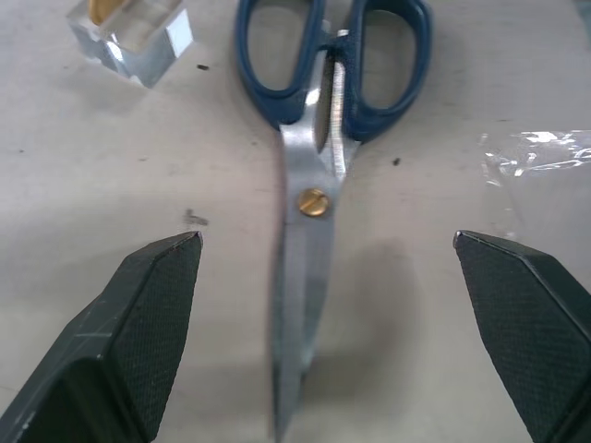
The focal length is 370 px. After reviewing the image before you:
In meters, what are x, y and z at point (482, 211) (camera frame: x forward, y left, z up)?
(0.125, -0.064, 0.004)

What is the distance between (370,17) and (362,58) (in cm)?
2.5

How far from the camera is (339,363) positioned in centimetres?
10.4

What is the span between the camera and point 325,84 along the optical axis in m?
0.138

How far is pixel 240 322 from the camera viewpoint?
0.105m

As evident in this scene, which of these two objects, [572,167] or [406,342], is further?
[572,167]

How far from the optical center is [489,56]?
0.149 metres

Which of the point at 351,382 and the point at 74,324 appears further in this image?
the point at 351,382

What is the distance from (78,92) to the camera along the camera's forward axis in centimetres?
12.8

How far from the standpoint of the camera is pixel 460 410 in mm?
102

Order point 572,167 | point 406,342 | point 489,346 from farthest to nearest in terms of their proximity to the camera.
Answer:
point 572,167, point 406,342, point 489,346

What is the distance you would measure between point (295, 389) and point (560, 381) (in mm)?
63

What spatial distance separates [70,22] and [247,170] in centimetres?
8.0

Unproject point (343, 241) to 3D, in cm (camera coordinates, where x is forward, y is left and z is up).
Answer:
(11.7, -1.5, -0.6)

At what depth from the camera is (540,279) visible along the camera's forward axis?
0.069 m

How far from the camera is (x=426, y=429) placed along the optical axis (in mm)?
100

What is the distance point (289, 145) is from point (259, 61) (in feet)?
0.126

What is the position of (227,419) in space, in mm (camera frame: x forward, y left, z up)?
(96, 18, -52)

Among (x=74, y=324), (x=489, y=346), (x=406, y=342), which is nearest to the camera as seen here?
(x=74, y=324)

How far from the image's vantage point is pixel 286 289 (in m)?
0.110

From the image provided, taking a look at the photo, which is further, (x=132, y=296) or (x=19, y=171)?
(x=19, y=171)

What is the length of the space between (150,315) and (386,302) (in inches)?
2.76

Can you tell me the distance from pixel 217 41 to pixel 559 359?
0.145 meters
